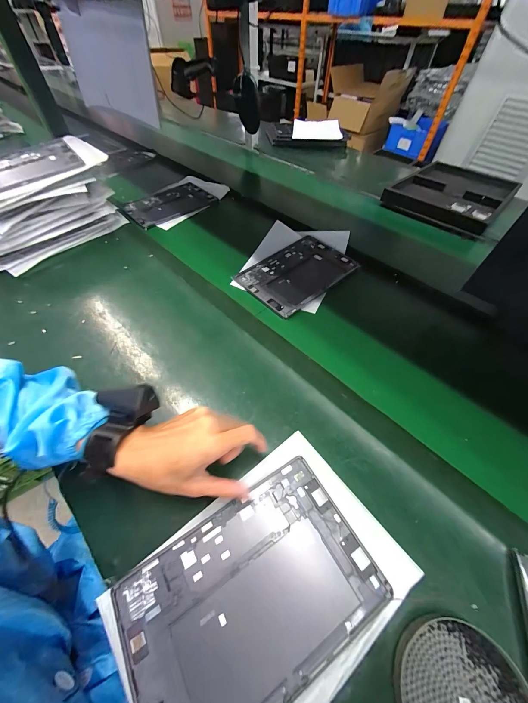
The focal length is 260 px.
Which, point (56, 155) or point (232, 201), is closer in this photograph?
point (56, 155)

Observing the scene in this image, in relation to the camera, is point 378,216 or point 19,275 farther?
point 378,216

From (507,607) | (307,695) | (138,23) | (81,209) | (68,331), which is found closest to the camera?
(307,695)

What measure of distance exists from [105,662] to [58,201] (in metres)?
0.826

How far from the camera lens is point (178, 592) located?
10.90 inches

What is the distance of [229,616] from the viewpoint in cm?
26.5

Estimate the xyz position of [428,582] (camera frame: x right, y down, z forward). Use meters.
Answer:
(0.176, 0.248, 0.276)

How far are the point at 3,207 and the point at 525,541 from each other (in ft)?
3.315

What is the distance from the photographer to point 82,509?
327 mm

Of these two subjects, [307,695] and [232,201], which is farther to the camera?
[232,201]

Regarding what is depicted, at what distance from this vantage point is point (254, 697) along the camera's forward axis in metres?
0.235

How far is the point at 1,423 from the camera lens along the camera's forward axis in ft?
0.902

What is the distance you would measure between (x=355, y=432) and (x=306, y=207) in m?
0.869

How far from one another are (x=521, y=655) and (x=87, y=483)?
50.3cm

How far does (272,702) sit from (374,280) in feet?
2.116

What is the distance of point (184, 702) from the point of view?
234 mm

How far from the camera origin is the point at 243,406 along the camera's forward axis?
401 millimetres

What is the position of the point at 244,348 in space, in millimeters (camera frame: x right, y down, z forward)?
(-35, -5, 459)

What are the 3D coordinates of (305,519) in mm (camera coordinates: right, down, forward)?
(51, 205, 312)

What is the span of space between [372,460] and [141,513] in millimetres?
317

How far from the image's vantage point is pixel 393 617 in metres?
0.262

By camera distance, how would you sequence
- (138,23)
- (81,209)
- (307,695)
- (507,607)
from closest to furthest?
(307,695), (507,607), (81,209), (138,23)

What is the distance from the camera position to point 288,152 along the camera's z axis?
45.61 inches
